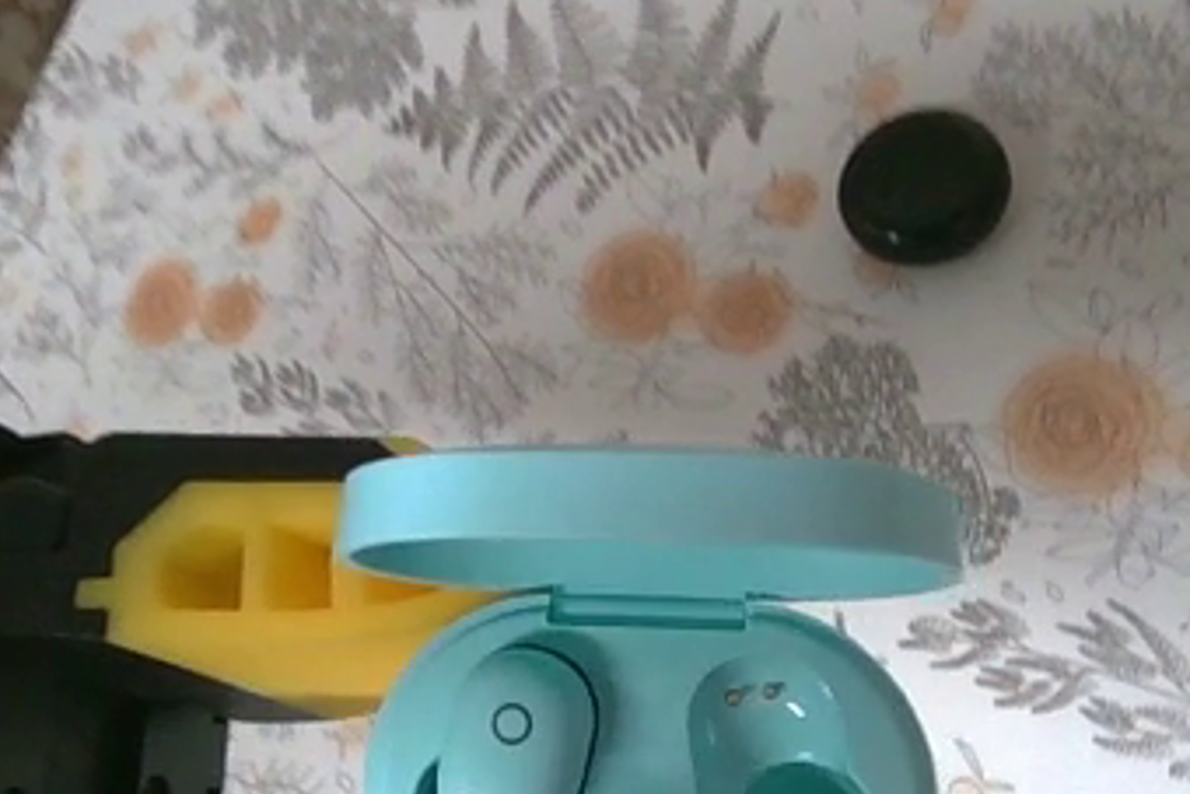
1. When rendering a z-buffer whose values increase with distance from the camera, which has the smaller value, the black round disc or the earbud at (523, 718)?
the earbud
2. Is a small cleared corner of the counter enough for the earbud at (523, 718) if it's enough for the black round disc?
yes
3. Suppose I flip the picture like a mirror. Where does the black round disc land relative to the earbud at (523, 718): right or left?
left
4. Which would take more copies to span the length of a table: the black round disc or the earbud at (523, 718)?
the earbud
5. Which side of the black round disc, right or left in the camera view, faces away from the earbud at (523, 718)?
right
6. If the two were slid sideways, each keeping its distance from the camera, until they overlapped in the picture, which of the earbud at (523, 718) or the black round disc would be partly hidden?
the black round disc
